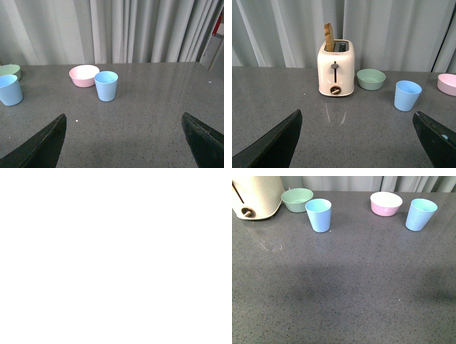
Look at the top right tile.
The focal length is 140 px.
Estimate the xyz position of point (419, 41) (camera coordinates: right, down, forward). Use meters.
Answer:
(0.357, -0.210, 0.655)

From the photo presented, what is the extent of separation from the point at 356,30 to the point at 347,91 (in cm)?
31.2

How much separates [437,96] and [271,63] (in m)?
0.807

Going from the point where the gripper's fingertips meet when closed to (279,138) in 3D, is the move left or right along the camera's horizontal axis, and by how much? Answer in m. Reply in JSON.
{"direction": "left", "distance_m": 0.042}

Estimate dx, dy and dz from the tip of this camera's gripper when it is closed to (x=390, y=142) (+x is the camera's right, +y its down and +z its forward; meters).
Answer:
(0.111, 0.126, 0.259)

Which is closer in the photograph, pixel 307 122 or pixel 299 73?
pixel 307 122

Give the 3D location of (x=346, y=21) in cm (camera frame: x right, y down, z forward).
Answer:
(1.0, -27.3, 59.2)

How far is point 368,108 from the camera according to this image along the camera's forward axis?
1.563 ft

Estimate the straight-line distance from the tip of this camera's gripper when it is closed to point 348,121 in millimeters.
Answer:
333

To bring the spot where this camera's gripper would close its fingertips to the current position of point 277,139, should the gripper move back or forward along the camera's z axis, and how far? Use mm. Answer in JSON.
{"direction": "back", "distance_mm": 31}

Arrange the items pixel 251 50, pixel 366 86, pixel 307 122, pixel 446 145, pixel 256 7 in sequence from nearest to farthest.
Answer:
pixel 446 145 → pixel 307 122 → pixel 366 86 → pixel 256 7 → pixel 251 50

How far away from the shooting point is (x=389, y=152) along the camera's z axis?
13.29 inches

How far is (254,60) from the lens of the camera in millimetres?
746

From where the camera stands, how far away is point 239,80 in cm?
63.6

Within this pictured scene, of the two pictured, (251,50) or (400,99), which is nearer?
(400,99)

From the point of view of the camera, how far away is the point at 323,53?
0.459 metres

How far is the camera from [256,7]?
60.1cm

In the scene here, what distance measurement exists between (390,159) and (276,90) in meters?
0.478

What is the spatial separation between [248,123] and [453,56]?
92.6 centimetres

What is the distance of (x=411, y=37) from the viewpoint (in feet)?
2.143

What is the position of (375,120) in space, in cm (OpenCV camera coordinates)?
(9.7, 10.7, 43.0)

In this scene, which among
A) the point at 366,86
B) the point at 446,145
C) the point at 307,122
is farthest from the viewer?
the point at 366,86

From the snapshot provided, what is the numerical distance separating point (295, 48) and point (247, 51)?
26.4cm

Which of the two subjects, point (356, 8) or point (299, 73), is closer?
point (356, 8)

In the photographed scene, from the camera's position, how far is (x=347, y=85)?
0.490 meters

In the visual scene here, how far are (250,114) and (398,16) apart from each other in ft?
2.234

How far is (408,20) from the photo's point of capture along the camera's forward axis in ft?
1.987
